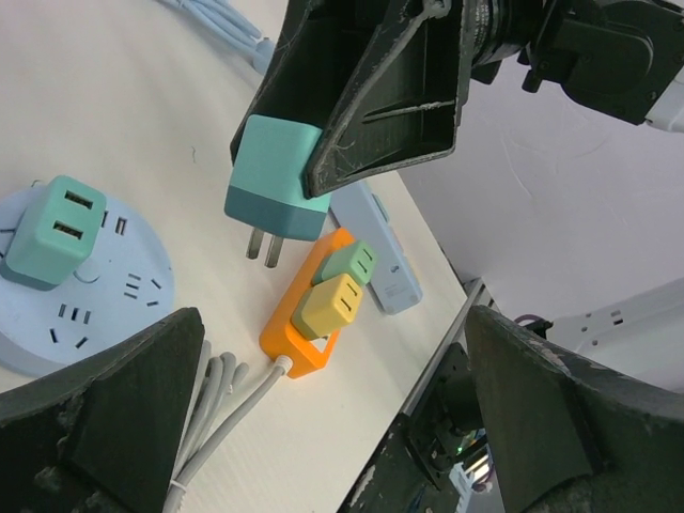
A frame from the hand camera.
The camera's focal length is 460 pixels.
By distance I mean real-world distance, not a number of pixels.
As the crow flies, pixel (x=77, y=21) to pixel (x=18, y=445) is thirty-nine centimetres.
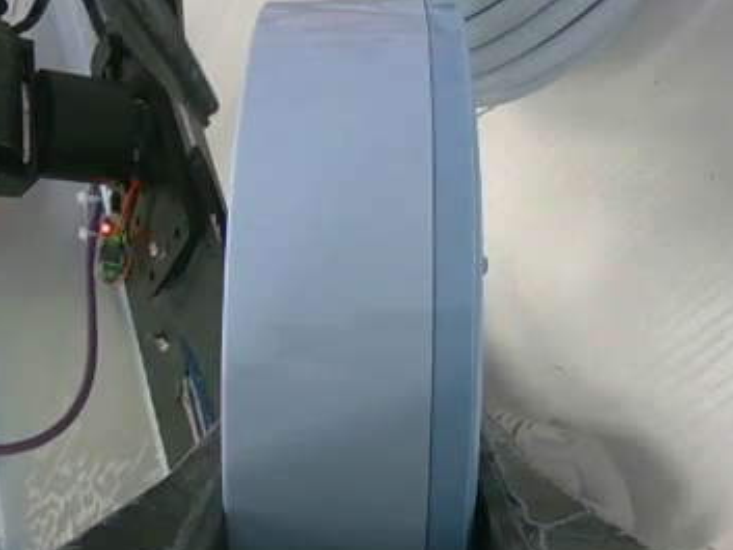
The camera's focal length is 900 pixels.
As the crow flies, pixel (x=561, y=69) to pixel (x=480, y=283) is eighteen centimetres.
